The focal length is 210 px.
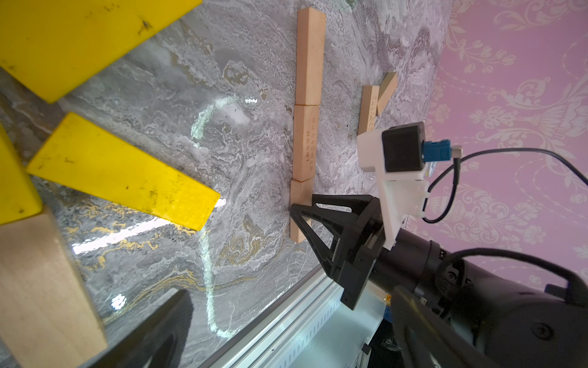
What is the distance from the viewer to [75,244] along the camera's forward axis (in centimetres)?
11.5

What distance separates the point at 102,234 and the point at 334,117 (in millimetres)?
248

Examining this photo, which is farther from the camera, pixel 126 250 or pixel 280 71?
pixel 280 71

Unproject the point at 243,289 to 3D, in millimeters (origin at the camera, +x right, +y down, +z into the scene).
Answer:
(-52, 110, 224)

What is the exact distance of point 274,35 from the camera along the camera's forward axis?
6.83 inches

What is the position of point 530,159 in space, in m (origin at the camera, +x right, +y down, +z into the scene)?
(0.617, -0.050, 0.530)

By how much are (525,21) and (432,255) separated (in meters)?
0.683

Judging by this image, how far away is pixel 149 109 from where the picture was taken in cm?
12.4

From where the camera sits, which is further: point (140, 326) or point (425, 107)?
point (425, 107)

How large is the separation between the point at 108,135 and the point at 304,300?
0.328m

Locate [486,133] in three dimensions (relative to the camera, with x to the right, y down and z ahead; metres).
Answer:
(0.549, -0.124, 0.579)

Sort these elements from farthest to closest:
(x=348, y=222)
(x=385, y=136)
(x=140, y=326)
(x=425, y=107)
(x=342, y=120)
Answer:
1. (x=425, y=107)
2. (x=342, y=120)
3. (x=348, y=222)
4. (x=385, y=136)
5. (x=140, y=326)

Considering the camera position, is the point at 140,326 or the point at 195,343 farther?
the point at 195,343

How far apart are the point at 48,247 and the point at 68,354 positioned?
0.062m

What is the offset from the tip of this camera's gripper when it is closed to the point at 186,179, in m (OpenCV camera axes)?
(-0.069, -0.051, 0.040)

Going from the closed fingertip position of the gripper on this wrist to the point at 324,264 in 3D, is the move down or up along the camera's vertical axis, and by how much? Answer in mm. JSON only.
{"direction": "down", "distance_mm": 30}

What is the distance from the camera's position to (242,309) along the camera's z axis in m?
0.230

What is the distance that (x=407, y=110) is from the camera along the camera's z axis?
0.471 meters

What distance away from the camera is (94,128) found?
0.324ft

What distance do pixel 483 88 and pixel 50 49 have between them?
80.7cm

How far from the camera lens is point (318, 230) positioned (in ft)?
1.020

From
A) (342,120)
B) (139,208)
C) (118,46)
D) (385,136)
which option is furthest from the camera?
(342,120)

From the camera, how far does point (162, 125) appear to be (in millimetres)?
131

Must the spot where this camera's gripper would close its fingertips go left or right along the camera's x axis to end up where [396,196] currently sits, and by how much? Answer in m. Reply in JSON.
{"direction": "right", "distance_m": 0.085}

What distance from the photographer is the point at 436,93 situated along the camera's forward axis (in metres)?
0.632

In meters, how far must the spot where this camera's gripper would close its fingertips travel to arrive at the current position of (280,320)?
0.243

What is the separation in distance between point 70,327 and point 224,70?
0.170 m
